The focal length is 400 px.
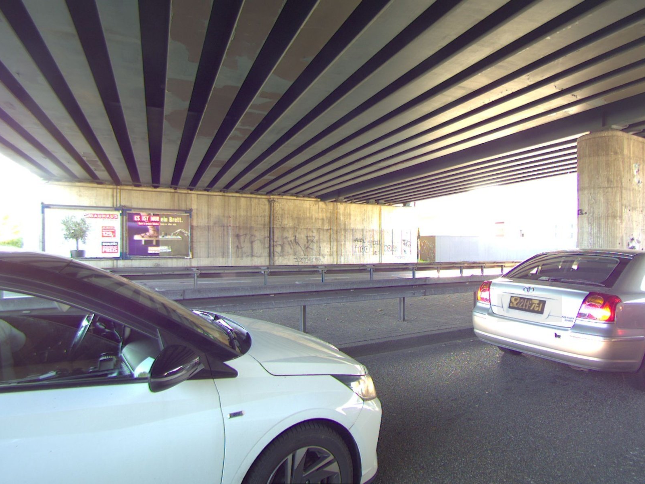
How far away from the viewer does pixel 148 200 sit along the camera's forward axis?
23495mm

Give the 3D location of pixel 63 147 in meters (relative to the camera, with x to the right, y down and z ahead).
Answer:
(-11.20, -3.94, 17.03)

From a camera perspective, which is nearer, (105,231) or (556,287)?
(556,287)

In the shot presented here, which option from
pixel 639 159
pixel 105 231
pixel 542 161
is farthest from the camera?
pixel 105 231

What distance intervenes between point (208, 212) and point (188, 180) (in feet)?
7.68

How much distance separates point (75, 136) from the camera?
13990mm

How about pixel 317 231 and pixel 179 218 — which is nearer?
pixel 179 218

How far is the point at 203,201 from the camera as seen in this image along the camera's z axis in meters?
25.2

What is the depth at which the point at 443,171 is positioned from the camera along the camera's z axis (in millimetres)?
21329

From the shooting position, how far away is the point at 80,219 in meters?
21.6

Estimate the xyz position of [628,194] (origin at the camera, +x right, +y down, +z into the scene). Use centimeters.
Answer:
(968, -144, 1270)

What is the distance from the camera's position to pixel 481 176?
23.2m

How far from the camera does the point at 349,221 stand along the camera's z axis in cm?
3109

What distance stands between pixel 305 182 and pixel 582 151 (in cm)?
1550

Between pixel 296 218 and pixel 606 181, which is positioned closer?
pixel 606 181

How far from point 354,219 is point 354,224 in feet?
1.27

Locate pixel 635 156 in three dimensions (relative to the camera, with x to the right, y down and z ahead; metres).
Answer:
(10.13, -2.64, 12.98)

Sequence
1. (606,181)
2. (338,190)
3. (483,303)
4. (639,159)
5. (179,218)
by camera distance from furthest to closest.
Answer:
(338,190)
(179,218)
(639,159)
(606,181)
(483,303)

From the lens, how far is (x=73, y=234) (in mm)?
21442

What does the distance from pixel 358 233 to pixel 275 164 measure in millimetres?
13494

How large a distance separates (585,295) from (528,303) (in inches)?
21.0

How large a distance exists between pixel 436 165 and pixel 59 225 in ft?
66.2

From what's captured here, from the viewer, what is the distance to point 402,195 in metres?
31.7
